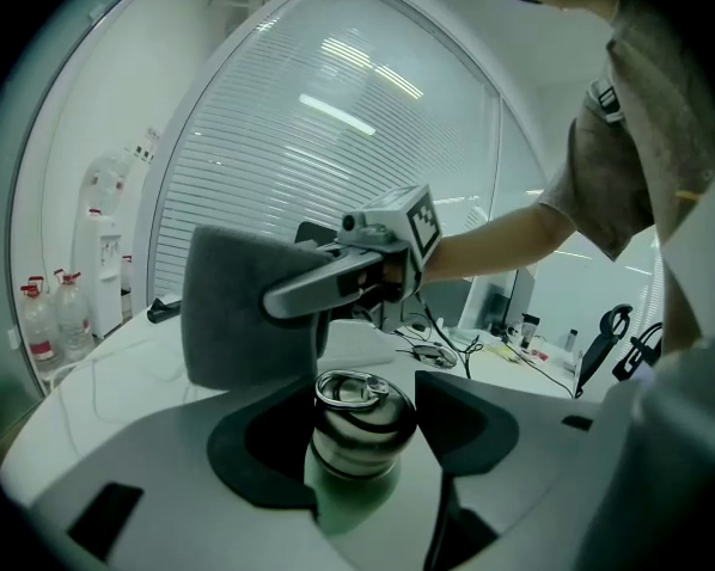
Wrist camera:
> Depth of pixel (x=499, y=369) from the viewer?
Roughly 44.9cm from the viewpoint.
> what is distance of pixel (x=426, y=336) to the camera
It's 64.0cm away.
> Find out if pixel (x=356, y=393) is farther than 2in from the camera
yes
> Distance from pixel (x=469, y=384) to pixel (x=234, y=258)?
That's roughly 15.8cm.
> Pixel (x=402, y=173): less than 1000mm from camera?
yes
